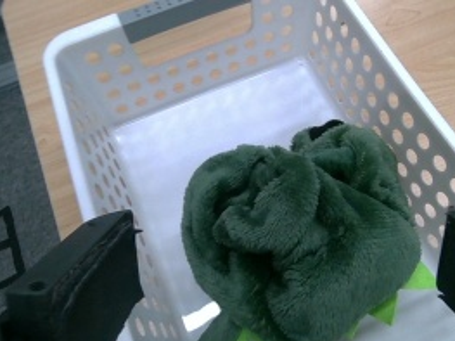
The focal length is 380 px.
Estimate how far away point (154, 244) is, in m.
0.238
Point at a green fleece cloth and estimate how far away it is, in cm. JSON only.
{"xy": [301, 243], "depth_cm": 14.6}
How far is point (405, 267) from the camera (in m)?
0.160
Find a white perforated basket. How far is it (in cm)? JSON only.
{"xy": [308, 71], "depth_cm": 28.0}
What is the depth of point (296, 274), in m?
0.147
